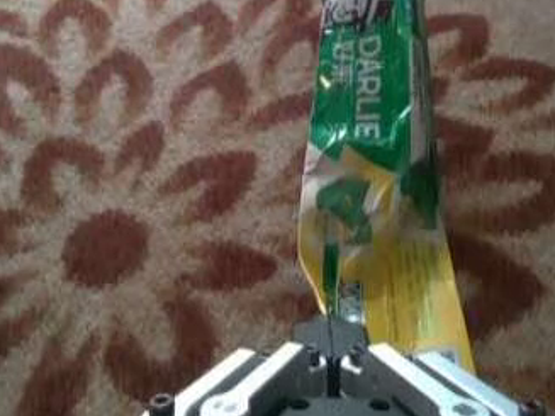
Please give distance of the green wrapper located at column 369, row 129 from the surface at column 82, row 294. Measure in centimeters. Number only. 14.5
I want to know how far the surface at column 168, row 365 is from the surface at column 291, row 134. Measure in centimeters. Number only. 12.8
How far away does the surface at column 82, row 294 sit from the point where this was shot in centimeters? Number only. 25.1
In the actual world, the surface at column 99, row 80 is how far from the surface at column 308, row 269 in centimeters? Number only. 18.2
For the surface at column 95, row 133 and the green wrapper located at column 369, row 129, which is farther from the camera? surface at column 95, row 133
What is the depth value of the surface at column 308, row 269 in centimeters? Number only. 24.7
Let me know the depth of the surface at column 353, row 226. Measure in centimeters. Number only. 25.2
